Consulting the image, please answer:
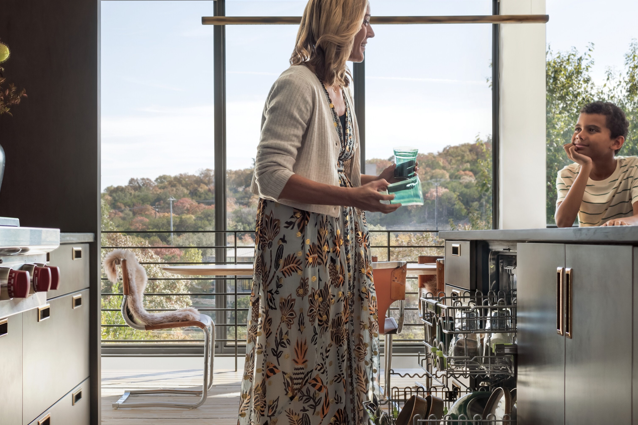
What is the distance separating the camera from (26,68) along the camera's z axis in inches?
94.0

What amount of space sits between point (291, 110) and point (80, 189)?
90 centimetres

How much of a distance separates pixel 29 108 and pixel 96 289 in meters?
0.65

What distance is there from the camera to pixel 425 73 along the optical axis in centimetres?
549

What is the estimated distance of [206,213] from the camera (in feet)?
17.1

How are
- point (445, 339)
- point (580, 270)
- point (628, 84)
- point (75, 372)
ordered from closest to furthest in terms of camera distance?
point (580, 270)
point (445, 339)
point (75, 372)
point (628, 84)

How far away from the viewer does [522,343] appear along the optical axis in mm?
1670

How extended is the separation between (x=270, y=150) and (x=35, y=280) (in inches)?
26.2

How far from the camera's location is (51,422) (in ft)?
6.22

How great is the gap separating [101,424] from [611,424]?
7.35 ft

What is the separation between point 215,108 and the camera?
521 cm

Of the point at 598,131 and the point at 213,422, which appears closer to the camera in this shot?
the point at 598,131

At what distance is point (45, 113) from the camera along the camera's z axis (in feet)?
7.81

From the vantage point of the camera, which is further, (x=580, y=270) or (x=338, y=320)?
(x=338, y=320)

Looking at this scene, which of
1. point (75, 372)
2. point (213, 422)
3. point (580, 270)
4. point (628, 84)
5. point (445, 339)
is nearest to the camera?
point (580, 270)

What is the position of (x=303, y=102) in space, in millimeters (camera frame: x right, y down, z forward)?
(-43, -279, 1884)

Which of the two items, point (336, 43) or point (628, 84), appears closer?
point (336, 43)

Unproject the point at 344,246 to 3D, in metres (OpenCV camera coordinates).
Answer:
(0.07, 0.09, 1.98)

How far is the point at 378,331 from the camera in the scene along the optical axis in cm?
214

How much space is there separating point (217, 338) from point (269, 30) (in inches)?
88.7

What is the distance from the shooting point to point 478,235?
6.46ft

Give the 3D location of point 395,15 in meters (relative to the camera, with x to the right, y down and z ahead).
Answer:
(0.51, -1.33, 5.09)

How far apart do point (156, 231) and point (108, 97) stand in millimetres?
1021
